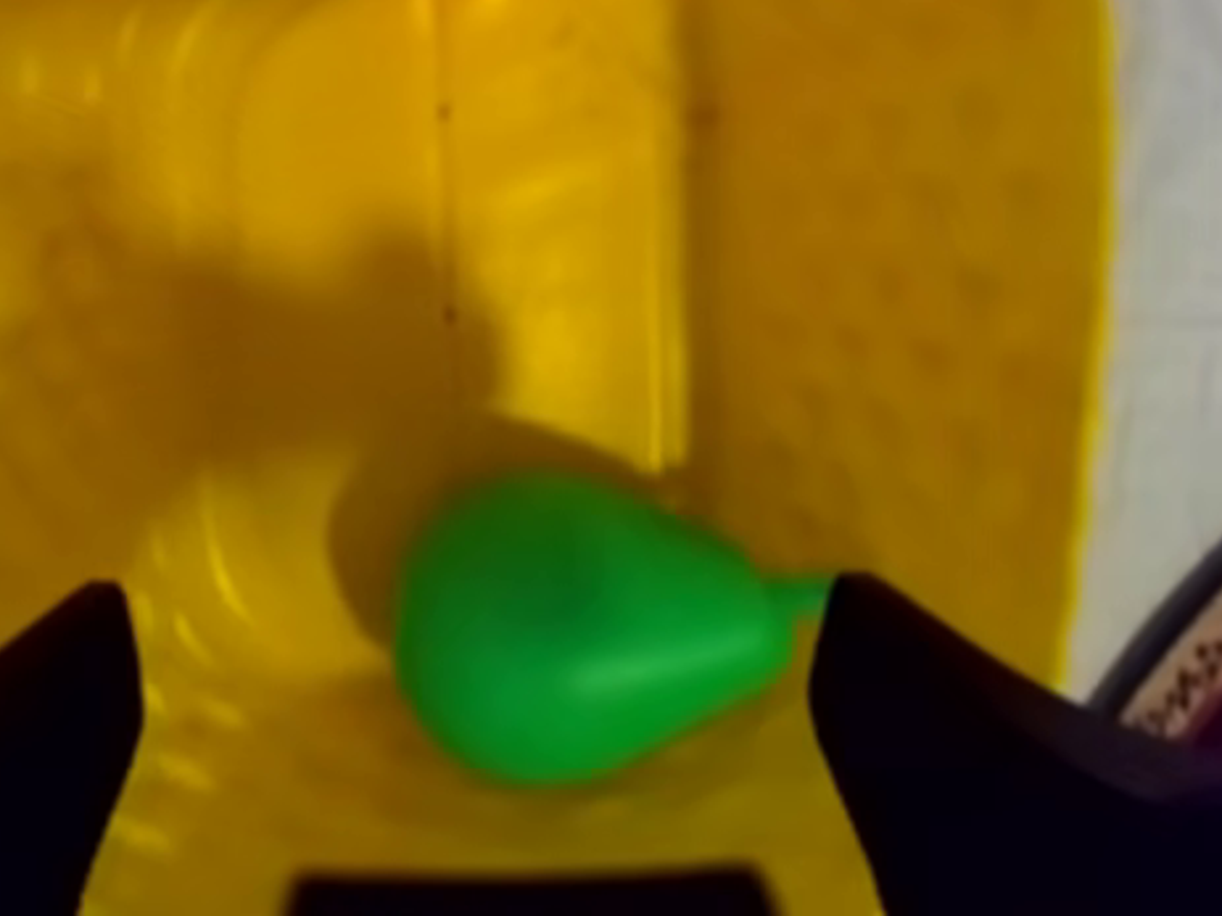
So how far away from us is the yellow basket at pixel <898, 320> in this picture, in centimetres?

18.6 centimetres

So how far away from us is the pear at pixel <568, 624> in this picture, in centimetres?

19.1 centimetres

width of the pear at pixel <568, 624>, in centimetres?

7.3 centimetres

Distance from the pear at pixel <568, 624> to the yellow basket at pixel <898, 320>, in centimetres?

8.7 centimetres

